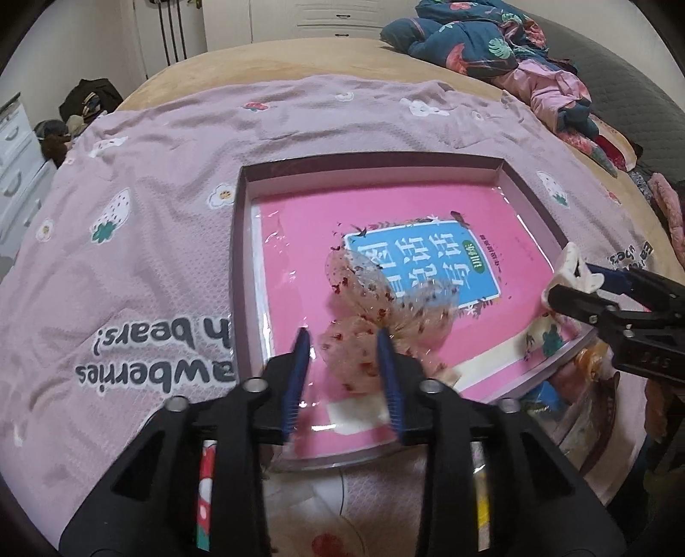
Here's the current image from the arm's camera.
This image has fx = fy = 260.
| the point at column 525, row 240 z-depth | 239 millimetres |
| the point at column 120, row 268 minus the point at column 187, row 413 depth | 111 millimetres |
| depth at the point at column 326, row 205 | 236 millimetres |
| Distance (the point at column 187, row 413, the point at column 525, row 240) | 315 millimetres |
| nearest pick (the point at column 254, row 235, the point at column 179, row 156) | the point at column 254, row 235 |
